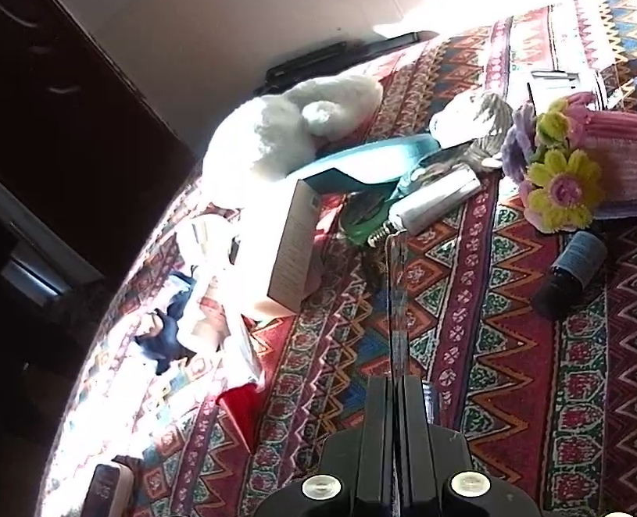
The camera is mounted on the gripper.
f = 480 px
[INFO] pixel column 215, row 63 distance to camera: 83.4 centimetres
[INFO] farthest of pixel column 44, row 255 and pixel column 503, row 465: pixel column 44, row 255
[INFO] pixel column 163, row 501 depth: 34.8 centimetres
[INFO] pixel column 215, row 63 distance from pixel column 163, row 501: 74.2 centimetres
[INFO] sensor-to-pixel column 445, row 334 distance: 29.3 centimetres
